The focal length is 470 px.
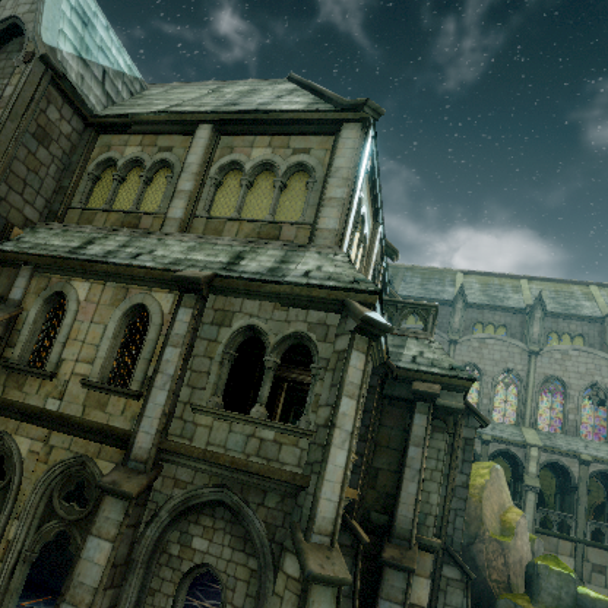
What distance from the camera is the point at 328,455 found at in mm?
7783

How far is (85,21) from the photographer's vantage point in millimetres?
16048

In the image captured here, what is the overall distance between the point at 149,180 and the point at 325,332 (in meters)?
8.04

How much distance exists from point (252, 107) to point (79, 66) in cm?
580

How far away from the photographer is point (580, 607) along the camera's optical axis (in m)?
12.8

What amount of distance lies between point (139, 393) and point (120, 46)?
1554 centimetres

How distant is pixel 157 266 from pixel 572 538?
33.0 metres

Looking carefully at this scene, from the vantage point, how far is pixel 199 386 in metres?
9.10

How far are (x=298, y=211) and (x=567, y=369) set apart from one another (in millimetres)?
25450

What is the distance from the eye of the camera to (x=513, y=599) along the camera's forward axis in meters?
13.6

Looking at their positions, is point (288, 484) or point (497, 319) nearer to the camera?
point (288, 484)

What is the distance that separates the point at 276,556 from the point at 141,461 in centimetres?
304

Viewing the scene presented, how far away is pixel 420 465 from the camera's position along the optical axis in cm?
1207

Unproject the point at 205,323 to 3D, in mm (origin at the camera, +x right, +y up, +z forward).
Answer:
(-2096, -439, 9640)

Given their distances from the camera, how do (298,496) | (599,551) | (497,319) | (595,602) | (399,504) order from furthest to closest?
(497,319)
(599,551)
(595,602)
(399,504)
(298,496)

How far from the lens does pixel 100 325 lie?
33.5 ft

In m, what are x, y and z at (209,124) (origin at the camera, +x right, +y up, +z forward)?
(-2.74, 5.05, 13.53)

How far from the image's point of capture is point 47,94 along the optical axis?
13.4m

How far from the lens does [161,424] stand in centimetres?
861

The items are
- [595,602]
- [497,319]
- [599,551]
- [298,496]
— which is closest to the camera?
[298,496]

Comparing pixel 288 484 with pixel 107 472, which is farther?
pixel 107 472

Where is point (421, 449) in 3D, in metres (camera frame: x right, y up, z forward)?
(3.01, -3.82, 12.22)

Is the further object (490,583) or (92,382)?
(490,583)
